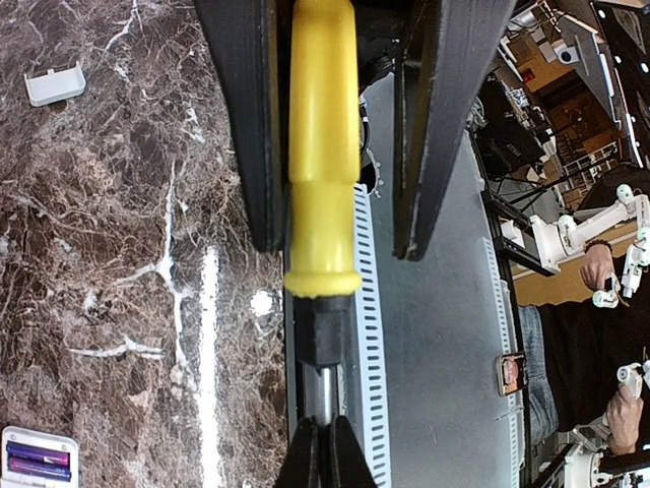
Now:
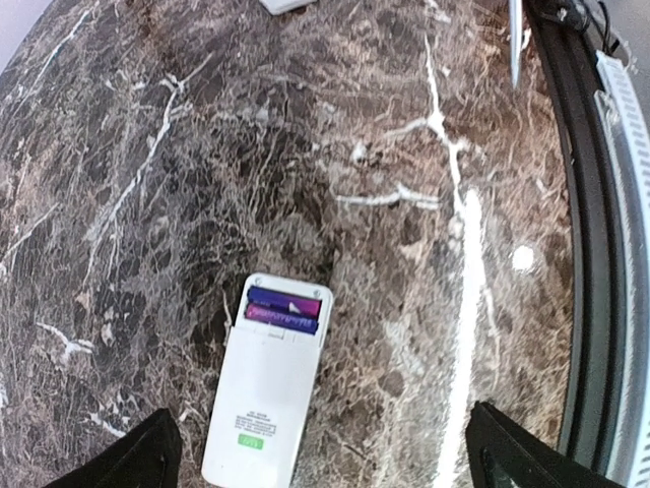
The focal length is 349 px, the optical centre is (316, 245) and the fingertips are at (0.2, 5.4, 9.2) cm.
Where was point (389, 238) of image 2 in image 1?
[118, 389]
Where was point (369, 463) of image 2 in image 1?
out of view
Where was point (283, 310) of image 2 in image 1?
[40, 462]
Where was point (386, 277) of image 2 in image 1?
[119, 423]
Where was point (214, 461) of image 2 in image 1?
out of view
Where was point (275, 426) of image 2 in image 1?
out of view
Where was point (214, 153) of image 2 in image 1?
out of view
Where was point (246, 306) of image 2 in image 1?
[7, 459]
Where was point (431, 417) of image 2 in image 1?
out of view
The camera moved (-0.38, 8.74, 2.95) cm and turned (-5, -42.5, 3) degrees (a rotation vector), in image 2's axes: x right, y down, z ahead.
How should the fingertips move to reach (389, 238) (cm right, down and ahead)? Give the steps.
In image 1: (118, 389)
Lens distortion: too large to triangulate
Depth by eye ≈ 22.2 cm
Right of the camera = (x − centre x) × depth ÷ focal length = (389 − 316) × 22.2 ÷ 349 = 4.6 cm
Down from the camera = (y − centre y) × depth ÷ focal length = (238 − 245) × 22.2 ÷ 349 = -0.4 cm
Offset = (right, down, depth) − fingertips = (4.6, -0.4, 22.2) − (0.2, 5.4, 9.2) = (4.4, -5.8, 13.0) cm
Would closing now pinch that exact spot? no
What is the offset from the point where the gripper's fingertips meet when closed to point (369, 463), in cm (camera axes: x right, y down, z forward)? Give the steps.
In image 1: out of view, so can't triangulate
Depth by eye ≈ 18.5 cm
Right of the camera ≈ 3.2 cm
Down from the camera ≈ 13.4 cm
Offset = (right, down, depth) − fingertips = (3.2, 13.4, 18.5) − (0.2, 5.4, 9.2) = (3.0, 8.0, 9.3) cm
Would closing now pinch that exact spot? no
